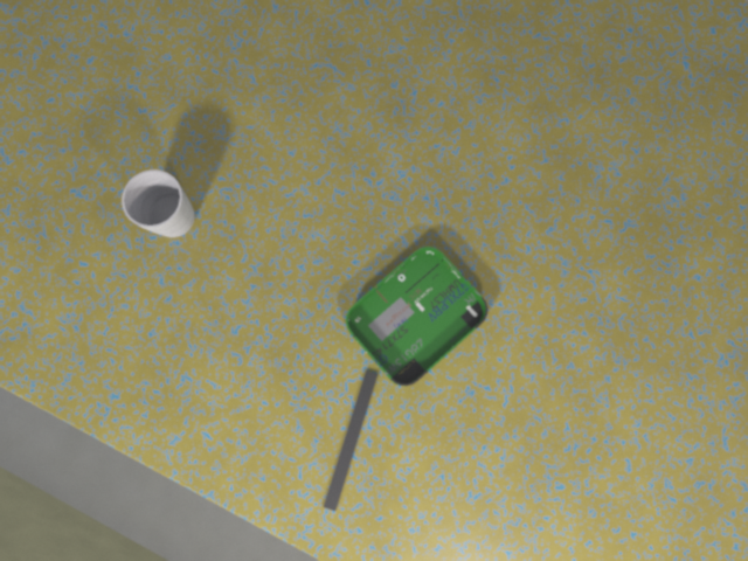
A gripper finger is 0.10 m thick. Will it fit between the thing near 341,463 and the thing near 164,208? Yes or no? yes
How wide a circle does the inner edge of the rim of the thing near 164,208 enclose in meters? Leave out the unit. 0.05
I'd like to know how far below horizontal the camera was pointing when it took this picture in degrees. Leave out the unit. 80
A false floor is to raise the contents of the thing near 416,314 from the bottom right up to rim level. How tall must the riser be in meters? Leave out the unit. 0.02
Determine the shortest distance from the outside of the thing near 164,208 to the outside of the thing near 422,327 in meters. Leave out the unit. 0.17
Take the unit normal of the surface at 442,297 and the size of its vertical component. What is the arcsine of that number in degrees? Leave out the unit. 90
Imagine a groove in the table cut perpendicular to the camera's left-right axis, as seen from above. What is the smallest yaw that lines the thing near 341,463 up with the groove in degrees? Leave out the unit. 19
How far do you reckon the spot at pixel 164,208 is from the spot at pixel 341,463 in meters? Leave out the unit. 0.30
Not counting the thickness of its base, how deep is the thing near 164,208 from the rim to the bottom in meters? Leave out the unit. 0.05
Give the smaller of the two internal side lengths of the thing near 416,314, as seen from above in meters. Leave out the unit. 0.09
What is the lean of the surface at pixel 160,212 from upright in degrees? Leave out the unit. 90
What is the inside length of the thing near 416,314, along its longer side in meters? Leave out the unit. 0.11
